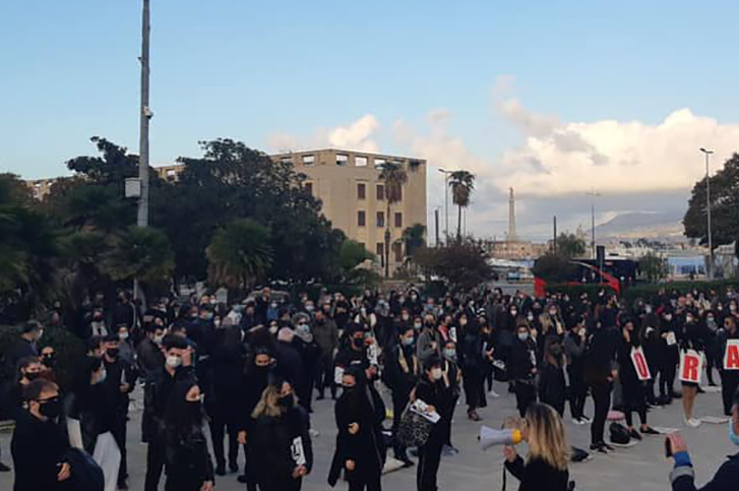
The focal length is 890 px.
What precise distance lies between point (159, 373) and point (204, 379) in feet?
1.73

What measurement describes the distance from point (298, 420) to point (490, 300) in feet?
64.8

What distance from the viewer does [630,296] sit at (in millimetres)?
39460

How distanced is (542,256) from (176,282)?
21580mm

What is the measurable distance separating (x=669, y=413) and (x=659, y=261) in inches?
1849

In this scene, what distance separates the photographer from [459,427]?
13897 millimetres

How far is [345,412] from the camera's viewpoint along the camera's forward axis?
7883mm

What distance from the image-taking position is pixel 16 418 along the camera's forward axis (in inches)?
250

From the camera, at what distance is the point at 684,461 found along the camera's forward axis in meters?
3.96

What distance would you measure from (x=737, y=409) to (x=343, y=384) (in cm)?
454

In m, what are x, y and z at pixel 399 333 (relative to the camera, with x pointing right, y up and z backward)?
(0.51, -1.46, -14.62)

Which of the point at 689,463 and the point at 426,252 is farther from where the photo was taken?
the point at 426,252

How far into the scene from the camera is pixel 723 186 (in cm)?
6684

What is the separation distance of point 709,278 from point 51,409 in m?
61.8

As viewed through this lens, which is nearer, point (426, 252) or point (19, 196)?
point (19, 196)

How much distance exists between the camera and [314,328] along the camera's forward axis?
16081mm

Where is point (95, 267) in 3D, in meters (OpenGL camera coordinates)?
(-6.90, -0.56, -22.77)

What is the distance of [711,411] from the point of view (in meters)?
14.8

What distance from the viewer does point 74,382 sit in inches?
322

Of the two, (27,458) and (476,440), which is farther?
(476,440)

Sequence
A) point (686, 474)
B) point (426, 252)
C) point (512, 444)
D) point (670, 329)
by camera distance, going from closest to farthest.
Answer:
point (686, 474), point (512, 444), point (670, 329), point (426, 252)

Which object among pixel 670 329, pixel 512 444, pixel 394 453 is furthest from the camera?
pixel 670 329

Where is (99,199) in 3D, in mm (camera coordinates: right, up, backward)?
(-7226, 1228, -24157)
